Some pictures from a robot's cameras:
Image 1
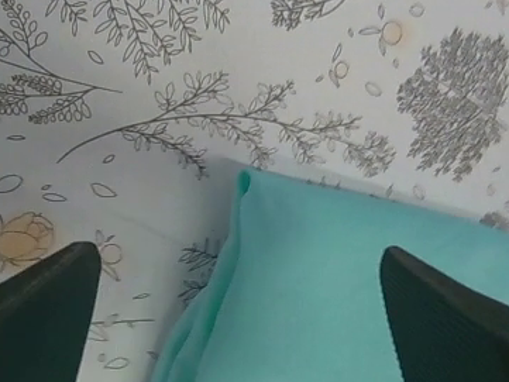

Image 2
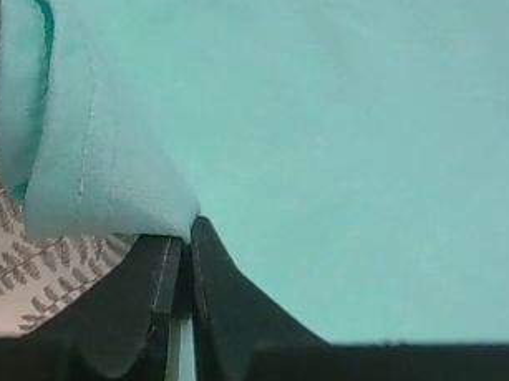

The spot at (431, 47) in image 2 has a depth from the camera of 8.8 inches.
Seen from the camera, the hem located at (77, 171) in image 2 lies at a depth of 5.4 inches.
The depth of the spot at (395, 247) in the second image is 9.8 inches.
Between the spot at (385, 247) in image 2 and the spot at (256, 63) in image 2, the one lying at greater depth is the spot at (385, 247) in image 2.
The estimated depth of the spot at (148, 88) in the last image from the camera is 7.3 inches.
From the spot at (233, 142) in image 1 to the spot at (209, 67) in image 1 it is 1.1 inches.
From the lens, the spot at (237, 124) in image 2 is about 8.0 inches away.
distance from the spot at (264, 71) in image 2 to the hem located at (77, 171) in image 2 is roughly 3.2 inches
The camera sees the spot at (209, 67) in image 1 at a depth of 7.5 inches.
